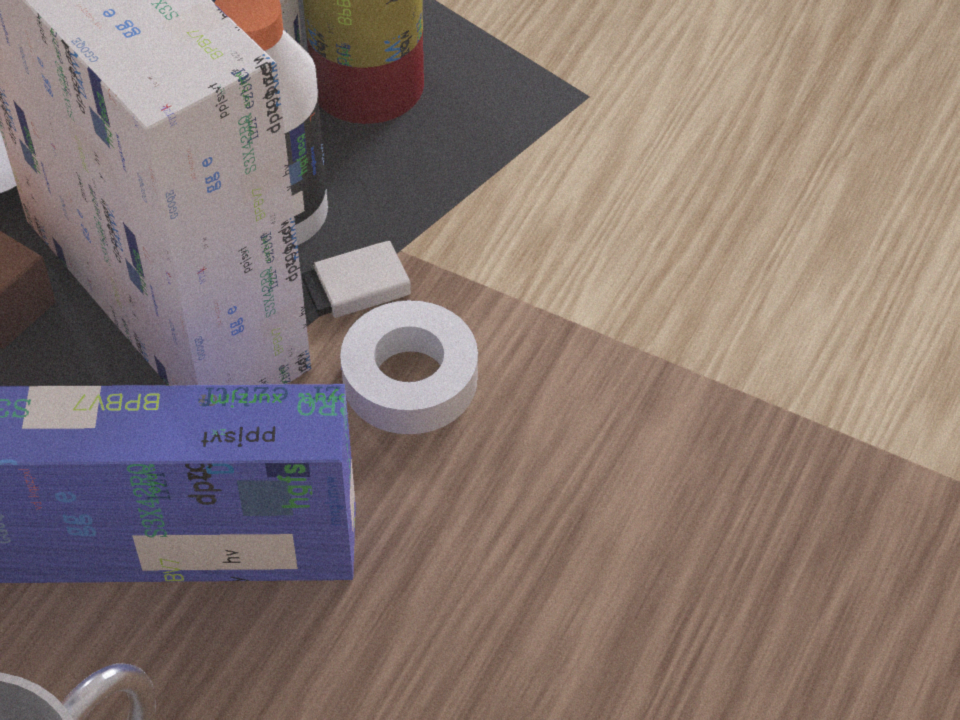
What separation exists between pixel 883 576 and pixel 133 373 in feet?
1.15

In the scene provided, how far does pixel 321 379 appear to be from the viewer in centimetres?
80.3

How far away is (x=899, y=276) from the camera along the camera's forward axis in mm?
1764

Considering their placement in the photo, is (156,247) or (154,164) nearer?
(154,164)

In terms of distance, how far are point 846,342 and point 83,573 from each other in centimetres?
112.0

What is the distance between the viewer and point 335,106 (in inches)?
35.38

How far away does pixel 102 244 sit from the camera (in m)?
0.76

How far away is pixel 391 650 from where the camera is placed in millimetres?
720

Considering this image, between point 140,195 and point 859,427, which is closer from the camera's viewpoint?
point 140,195

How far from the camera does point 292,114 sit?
0.78 metres

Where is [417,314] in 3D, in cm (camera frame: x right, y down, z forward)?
(-2.9, -2.1, 80.3)

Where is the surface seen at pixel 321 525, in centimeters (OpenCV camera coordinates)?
(-6.4, 6.7, 70.3)

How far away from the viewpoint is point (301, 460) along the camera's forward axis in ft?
2.18

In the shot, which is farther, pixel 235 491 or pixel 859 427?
pixel 859 427

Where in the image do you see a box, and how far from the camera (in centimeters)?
(160, 178), 65.2 centimeters

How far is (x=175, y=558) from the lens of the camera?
2.368ft

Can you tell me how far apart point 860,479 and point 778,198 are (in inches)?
42.78
